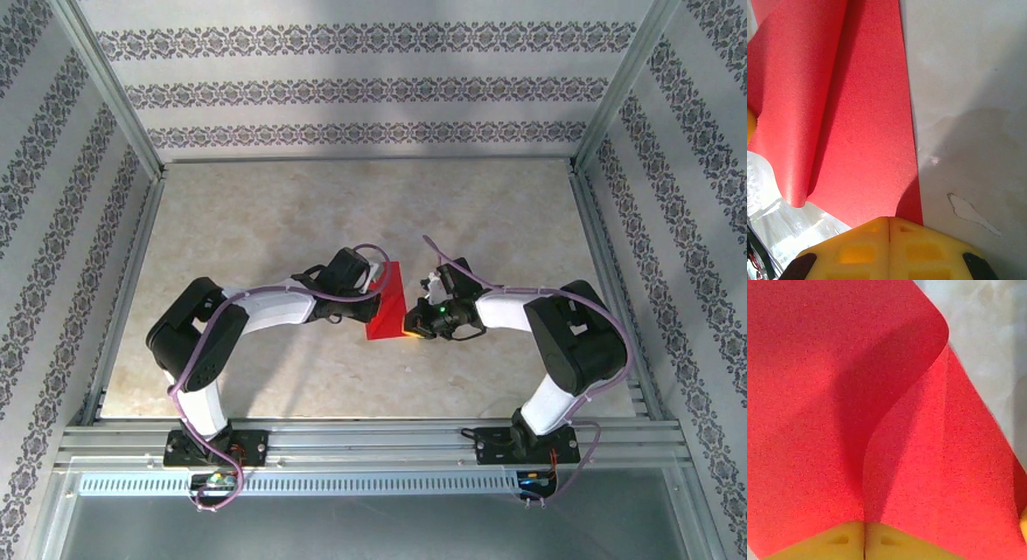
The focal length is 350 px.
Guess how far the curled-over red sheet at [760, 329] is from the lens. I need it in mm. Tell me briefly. Close to 108 millimetres.
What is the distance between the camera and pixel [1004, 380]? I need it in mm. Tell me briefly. 146 millimetres.
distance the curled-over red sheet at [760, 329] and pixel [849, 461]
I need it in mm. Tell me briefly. Just about 51 millimetres.
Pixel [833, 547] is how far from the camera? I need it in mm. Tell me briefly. Estimated at 77 millimetres.
